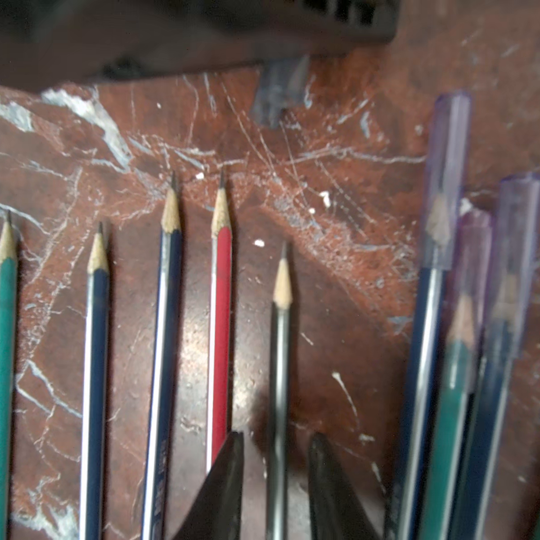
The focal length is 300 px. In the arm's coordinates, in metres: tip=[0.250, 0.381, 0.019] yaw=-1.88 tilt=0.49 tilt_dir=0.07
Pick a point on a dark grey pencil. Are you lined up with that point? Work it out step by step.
Dark grey pencil: at (279, 364)
Going straight down, the gripper lands at: (280, 435)
Offset right in the picture ≈ -0.001 m
Offset up in the picture ≈ 0.022 m
Picture right, in the arm's axes = (cos(yaw), sin(yaw)) = (cos(-1.88), sin(-1.88)) = (-0.304, -0.953)
Picture up, in the arm's axes = (-sin(yaw), cos(yaw)) = (0.953, -0.304)
Move = offset right × picture right + offset up × picture up = -0.001 × (-0.304, -0.953) + 0.022 × (0.953, -0.304) = (0.021, -0.006) m
New position = tip + move = (0.250, 0.381) + (0.021, -0.006) = (0.271, 0.375) m
Length of the move = √(0.021² + (-0.006)²) = 0.022 m
Lined up (within 0.02 m)? 0.022 ≥ 0.02, so no
